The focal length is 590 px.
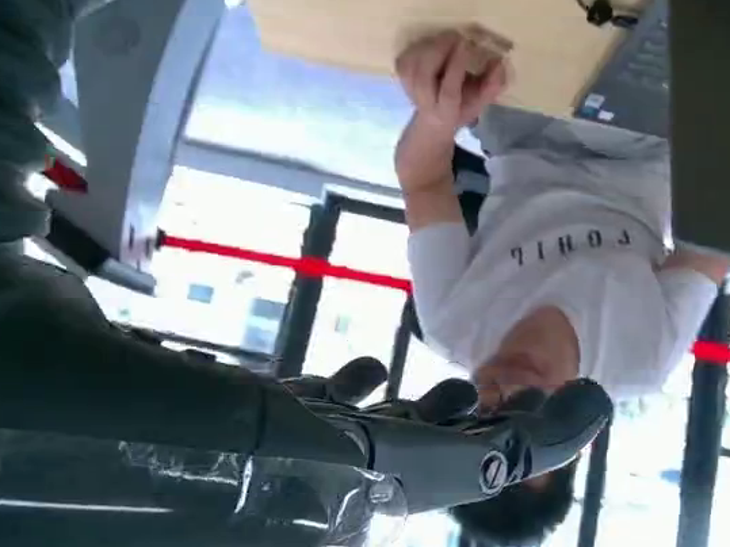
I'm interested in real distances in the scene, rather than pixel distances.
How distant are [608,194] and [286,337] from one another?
2.776 metres

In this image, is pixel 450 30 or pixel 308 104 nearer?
pixel 450 30

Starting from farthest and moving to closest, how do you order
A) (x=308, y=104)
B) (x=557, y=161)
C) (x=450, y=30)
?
(x=308, y=104), (x=557, y=161), (x=450, y=30)

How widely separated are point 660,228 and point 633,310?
0.189 m

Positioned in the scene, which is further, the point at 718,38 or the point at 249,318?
the point at 249,318

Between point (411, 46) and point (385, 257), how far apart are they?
2.974 metres

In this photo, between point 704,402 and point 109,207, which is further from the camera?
point 704,402

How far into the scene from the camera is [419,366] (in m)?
3.477

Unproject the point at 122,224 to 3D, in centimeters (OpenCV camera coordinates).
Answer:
(-48.4, -10.1, 126.1)

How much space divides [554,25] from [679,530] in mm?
3544

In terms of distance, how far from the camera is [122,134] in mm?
1292

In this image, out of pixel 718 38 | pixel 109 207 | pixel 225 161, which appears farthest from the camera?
pixel 225 161

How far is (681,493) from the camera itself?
10.491 feet

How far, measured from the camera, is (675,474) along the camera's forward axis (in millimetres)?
3235

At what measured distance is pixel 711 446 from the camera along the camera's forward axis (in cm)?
317.6

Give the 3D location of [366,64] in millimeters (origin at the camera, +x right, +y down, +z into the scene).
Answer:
(3, -256, 716)

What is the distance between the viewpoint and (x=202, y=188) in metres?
3.756

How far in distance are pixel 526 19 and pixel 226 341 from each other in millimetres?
3320

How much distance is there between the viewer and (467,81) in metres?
0.619

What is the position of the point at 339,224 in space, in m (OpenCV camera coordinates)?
(-0.144, -0.305, 3.656)

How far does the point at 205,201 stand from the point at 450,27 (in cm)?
333.4

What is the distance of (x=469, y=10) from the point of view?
0.549 metres

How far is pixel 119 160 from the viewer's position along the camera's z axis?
4.202ft
